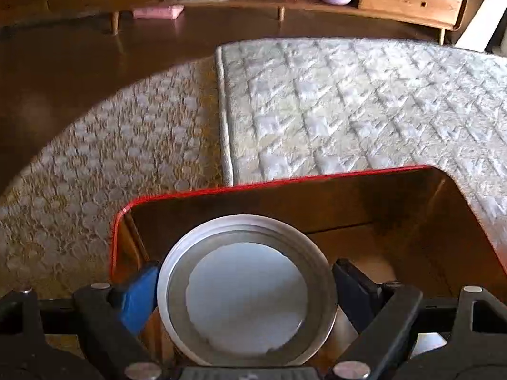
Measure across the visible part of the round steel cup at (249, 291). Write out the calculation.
Real size: about 6.9 cm
Edge pixels: (156, 291), (336, 291)
Size in the image = 336 - 156 = 180 px
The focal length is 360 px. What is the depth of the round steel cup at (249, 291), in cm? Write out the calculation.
Depth = focal length * real size / size in the image = 360 * 6.9 / 180 = 13.8 cm
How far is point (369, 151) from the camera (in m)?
0.285
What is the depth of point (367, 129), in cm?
30.3
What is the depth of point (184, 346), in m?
0.119
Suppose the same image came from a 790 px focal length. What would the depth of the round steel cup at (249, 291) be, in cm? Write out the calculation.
Depth = focal length * real size / size in the image = 790 * 6.9 / 180 = 30.3 cm
